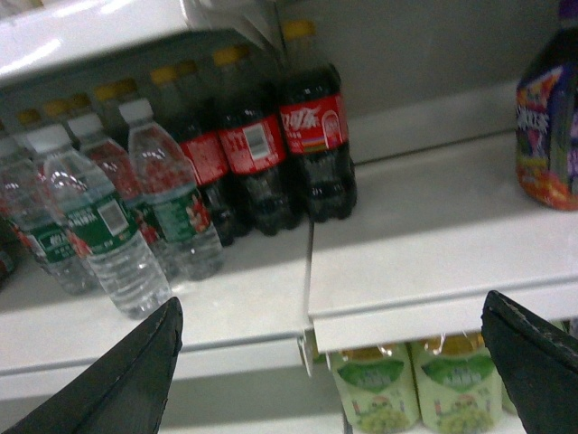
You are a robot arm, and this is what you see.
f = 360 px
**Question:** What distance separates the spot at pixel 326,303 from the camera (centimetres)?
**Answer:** Roughly 34.9cm from the viewpoint.

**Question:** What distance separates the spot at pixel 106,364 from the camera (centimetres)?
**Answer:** The spot at pixel 106,364 sits about 7.3cm away.

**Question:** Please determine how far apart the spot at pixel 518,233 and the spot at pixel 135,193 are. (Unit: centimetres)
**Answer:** They're about 42.9cm apart.

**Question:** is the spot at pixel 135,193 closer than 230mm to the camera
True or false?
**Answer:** False

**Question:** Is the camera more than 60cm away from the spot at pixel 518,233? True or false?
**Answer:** False

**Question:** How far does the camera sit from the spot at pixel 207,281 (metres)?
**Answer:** Around 0.462m.

